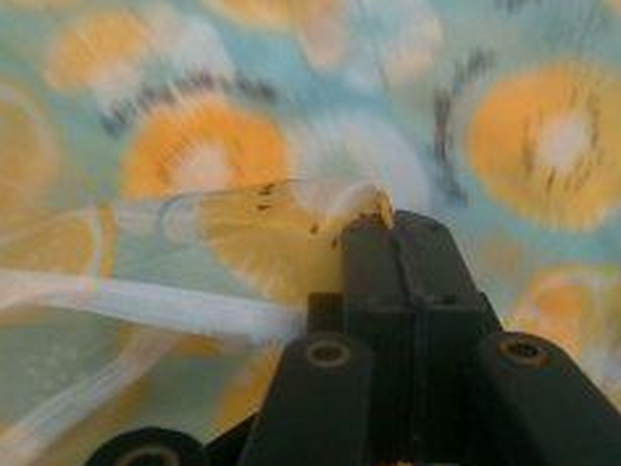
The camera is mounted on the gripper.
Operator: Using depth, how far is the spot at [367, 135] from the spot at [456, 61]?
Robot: I'd say 3.4 cm.
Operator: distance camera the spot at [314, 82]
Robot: 16.2 cm, roughly.
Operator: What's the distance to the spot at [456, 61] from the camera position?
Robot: Estimated at 15.8 cm.
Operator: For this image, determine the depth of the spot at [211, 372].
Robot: It's about 12.0 cm away.
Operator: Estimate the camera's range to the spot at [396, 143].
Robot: 15.2 cm.
